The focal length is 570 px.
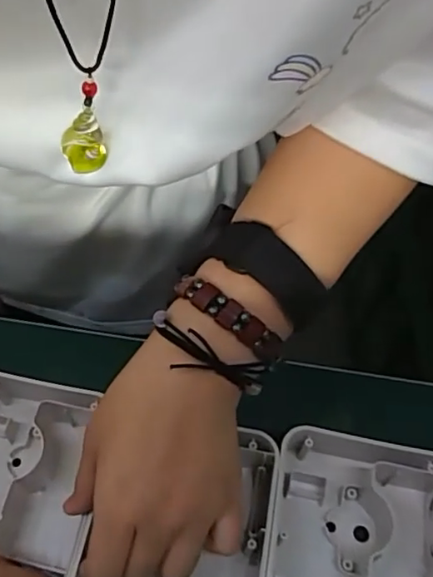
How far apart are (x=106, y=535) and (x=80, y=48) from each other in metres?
0.21

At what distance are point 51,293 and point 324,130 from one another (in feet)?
0.78

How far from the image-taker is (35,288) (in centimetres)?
40.3

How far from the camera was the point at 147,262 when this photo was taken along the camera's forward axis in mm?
379

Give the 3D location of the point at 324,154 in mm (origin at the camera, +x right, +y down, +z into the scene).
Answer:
(48, -62, 271)

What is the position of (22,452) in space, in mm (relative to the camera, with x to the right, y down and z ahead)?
(-127, 106, 351)

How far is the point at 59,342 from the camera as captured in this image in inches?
19.50

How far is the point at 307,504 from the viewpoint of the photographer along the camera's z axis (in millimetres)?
345

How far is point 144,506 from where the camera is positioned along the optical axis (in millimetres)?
256

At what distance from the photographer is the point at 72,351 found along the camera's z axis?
0.49 metres

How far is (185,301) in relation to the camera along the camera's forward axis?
27.8 cm

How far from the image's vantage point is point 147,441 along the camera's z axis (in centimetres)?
25.8

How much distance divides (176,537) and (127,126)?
189mm

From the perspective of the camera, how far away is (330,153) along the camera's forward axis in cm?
27.1

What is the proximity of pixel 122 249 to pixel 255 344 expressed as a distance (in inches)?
5.36

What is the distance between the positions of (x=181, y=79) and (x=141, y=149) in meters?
0.03

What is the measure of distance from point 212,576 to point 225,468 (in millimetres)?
96

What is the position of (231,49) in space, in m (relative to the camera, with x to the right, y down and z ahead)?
(0.003, -0.081, 0.194)
